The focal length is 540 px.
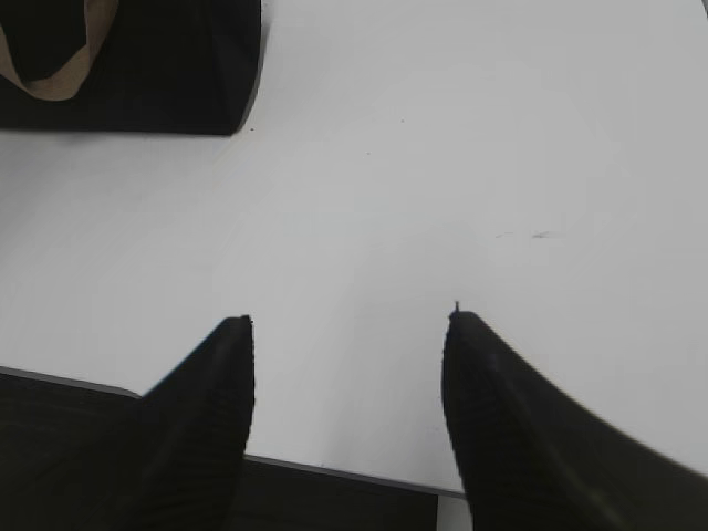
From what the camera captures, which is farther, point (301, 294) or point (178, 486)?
point (301, 294)

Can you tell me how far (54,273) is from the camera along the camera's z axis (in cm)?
36.6

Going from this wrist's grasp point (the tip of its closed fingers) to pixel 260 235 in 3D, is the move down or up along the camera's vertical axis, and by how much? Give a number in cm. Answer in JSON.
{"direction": "up", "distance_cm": 3.3}

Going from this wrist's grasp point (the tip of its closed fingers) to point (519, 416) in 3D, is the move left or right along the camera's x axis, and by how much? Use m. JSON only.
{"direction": "right", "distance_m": 0.025}

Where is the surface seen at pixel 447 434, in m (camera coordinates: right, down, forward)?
(0.052, 0.108, 0.310)

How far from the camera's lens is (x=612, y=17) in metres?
0.50

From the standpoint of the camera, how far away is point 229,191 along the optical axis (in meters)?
0.40

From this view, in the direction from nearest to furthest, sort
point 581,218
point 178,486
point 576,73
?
1. point 178,486
2. point 581,218
3. point 576,73

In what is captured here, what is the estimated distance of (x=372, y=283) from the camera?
0.36 m

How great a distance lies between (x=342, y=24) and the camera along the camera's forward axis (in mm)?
500

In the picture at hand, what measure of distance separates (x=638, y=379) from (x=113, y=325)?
32.5 cm

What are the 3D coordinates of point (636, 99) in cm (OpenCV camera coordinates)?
(23.0, -12.0, 44.9)

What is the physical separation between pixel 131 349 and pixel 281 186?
0.498 feet

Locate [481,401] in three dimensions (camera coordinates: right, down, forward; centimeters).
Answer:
(2.2, 2.7, 9.4)

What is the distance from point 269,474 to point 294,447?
0.02 meters

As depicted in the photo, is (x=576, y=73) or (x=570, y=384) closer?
(x=570, y=384)

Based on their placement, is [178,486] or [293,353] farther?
[293,353]

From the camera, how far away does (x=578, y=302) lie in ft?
1.16

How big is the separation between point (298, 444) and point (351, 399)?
0.127ft

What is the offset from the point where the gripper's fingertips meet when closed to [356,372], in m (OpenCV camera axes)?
(0.001, 0.052, 0.208)

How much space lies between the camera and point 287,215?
0.39m

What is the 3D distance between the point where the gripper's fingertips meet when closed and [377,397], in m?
0.21

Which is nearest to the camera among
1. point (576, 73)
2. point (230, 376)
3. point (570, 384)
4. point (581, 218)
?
point (230, 376)

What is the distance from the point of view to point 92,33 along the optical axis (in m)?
0.35

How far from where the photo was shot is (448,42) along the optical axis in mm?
487

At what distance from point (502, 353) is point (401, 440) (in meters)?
0.23
